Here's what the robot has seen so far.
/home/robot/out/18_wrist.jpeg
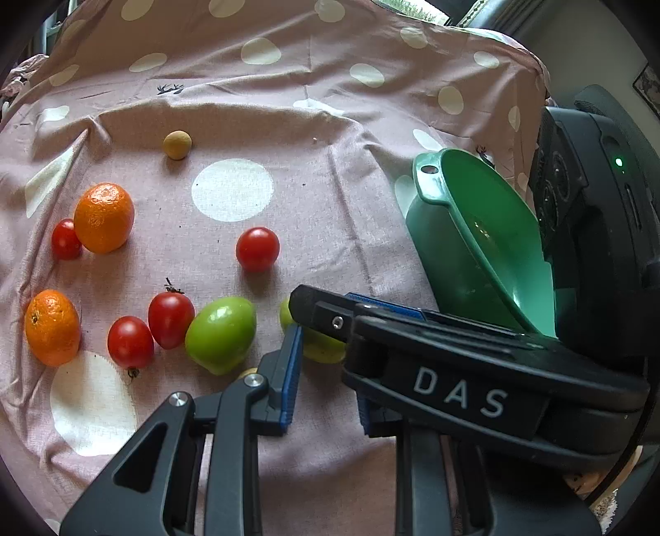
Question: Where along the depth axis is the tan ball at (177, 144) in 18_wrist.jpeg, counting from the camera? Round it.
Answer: Approximately 16 cm

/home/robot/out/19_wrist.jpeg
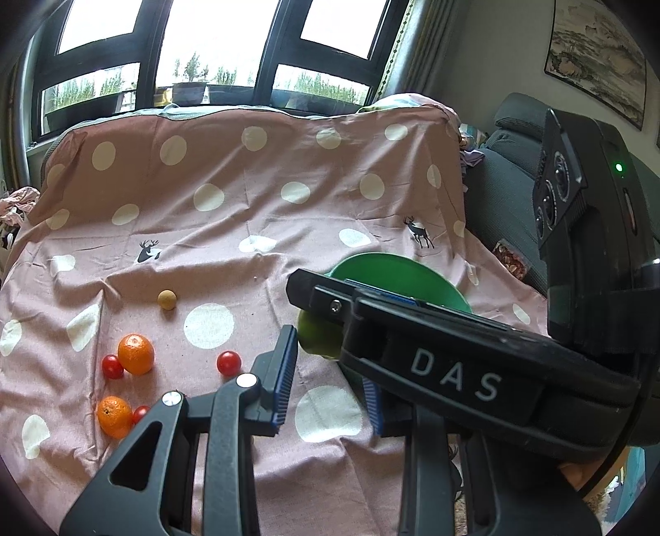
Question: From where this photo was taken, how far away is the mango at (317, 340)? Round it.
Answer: Approximately 11 cm

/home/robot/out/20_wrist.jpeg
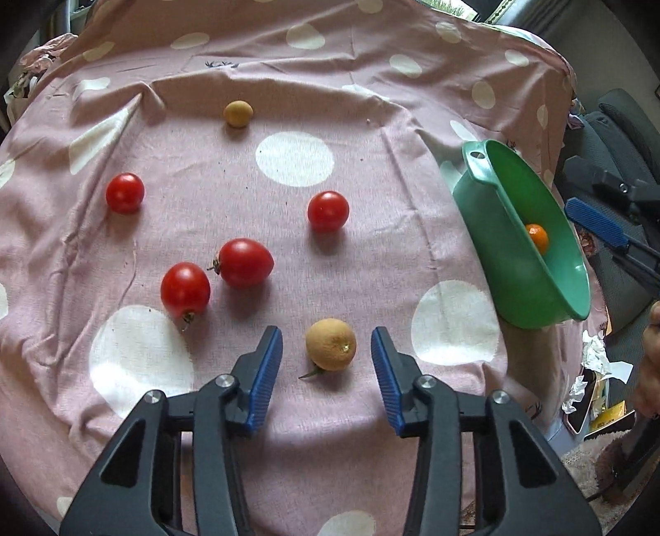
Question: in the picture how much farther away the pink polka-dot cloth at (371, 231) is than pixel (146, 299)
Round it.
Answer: Approximately 6 cm

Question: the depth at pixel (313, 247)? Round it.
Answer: Approximately 17 cm

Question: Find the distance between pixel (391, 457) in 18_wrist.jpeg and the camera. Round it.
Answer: Approximately 10 cm

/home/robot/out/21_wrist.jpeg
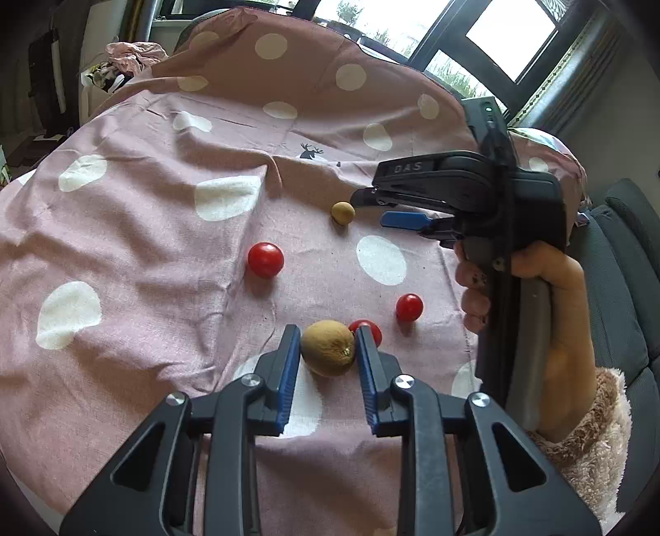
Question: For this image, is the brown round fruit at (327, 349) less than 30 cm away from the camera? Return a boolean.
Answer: True

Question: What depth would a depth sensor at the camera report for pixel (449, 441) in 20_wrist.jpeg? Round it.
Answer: Approximately 5 cm

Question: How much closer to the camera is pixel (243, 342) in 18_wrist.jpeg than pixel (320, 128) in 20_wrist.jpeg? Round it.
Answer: 10 cm

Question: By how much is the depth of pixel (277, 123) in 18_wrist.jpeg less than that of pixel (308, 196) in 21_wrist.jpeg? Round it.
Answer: 8 cm

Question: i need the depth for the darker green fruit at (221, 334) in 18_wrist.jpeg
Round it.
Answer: Approximately 11 cm

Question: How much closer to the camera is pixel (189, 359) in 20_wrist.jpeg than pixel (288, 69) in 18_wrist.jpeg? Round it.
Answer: 18 cm

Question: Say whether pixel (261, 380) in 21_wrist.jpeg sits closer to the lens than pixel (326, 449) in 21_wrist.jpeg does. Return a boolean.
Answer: True

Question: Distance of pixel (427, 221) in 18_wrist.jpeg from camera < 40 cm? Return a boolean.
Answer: True

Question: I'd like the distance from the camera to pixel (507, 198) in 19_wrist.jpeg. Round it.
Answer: Approximately 65 cm

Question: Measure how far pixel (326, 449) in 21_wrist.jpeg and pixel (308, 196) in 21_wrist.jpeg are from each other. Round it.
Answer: Approximately 25 cm

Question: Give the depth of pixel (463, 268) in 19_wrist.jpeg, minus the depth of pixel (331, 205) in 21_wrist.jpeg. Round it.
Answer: 24 cm

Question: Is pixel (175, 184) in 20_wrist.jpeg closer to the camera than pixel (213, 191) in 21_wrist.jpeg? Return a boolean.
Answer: True

